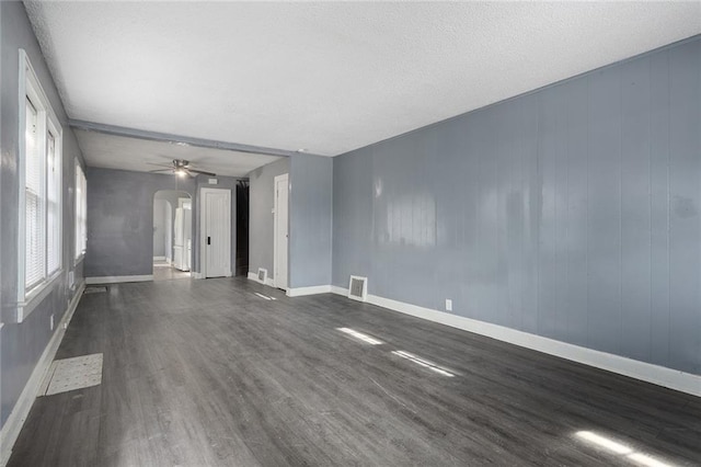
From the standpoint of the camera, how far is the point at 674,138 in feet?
8.87

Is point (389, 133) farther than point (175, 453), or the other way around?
point (389, 133)

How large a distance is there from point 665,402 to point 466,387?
1353 millimetres

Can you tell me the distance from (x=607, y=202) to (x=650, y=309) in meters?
0.94

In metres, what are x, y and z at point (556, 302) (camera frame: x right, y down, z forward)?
(2.03, 0.67, 3.39)

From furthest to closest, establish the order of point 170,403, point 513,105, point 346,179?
1. point 346,179
2. point 513,105
3. point 170,403

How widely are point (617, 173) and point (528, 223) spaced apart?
877mm

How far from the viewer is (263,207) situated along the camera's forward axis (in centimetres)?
789

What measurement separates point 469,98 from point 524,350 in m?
2.74

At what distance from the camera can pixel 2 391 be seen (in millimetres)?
1865

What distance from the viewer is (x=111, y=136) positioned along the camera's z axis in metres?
5.31

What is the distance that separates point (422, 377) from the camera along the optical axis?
290cm

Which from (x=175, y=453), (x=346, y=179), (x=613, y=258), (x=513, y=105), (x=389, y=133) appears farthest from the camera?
(x=346, y=179)

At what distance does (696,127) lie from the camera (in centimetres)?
259

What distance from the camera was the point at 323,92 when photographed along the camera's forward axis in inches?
143

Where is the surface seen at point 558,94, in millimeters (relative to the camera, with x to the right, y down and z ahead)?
(2052, -1370, 3414)

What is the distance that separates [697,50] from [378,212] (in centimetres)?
391

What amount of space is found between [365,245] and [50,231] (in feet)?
13.5

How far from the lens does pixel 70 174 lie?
468 cm

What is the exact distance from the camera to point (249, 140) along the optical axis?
561 centimetres

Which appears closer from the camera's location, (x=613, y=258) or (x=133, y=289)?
(x=613, y=258)

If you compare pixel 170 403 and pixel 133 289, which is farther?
pixel 133 289

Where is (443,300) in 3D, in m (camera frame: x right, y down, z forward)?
(1.23, 0.89, 4.57)
